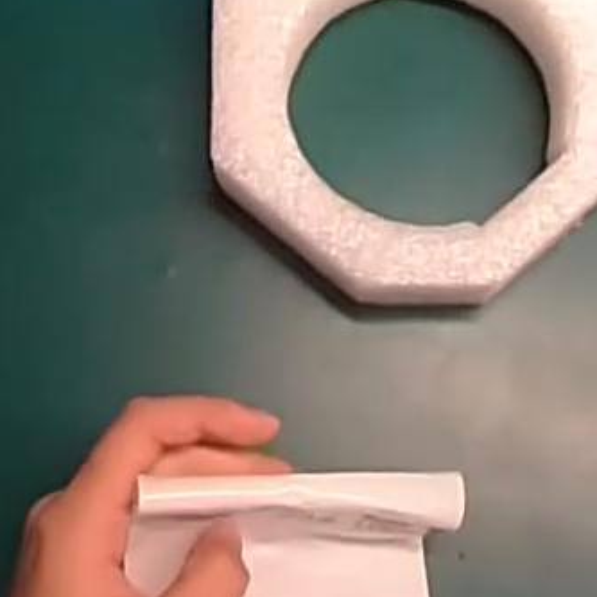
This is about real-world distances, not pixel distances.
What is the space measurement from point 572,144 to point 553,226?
0.098ft

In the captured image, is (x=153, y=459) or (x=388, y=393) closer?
(x=153, y=459)

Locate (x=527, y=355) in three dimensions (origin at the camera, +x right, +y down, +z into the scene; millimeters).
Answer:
(83, 21, 403)

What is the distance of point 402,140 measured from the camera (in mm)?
431

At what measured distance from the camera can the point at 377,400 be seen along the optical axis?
1.304 ft

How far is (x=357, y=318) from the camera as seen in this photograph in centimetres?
40.6

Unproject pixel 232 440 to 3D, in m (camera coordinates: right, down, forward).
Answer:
(-0.020, 0.043, 0.340)

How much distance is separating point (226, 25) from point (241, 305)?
0.10 meters

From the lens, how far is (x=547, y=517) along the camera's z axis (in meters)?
0.39

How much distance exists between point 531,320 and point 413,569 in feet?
0.33

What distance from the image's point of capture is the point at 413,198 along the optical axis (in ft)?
1.43

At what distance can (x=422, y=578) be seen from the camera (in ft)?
1.27

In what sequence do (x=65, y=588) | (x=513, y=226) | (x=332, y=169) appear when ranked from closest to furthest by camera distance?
(x=65, y=588) → (x=513, y=226) → (x=332, y=169)

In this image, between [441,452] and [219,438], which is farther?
[441,452]

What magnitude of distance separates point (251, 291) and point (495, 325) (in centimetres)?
8.9

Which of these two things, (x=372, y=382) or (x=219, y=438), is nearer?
(x=219, y=438)

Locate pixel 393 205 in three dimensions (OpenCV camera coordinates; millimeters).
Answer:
(37, -36, 437)

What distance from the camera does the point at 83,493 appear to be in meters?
0.33

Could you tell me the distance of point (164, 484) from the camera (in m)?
0.33

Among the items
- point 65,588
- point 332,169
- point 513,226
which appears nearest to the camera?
point 65,588

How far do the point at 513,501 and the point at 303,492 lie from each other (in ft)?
0.30

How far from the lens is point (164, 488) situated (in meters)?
0.33

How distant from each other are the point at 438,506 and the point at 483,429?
0.171ft
